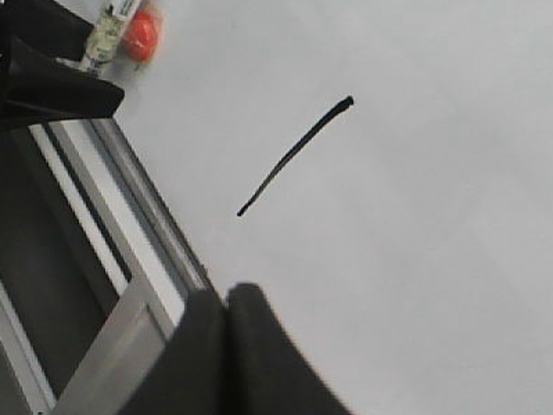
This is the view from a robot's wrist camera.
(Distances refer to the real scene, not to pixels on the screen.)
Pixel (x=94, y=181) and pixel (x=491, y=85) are 296 mm apart.
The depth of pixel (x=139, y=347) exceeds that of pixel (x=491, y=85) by 259 mm.
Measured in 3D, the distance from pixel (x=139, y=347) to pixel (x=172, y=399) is 423 mm.
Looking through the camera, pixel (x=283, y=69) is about 295 mm away.
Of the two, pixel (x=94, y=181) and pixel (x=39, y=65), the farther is pixel (x=94, y=181).
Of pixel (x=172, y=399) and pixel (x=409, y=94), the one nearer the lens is pixel (x=172, y=399).
